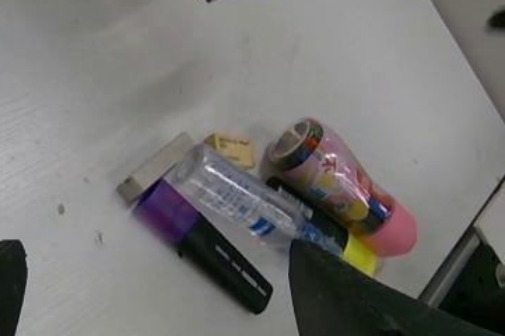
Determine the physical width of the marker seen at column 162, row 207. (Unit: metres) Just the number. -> 0.024
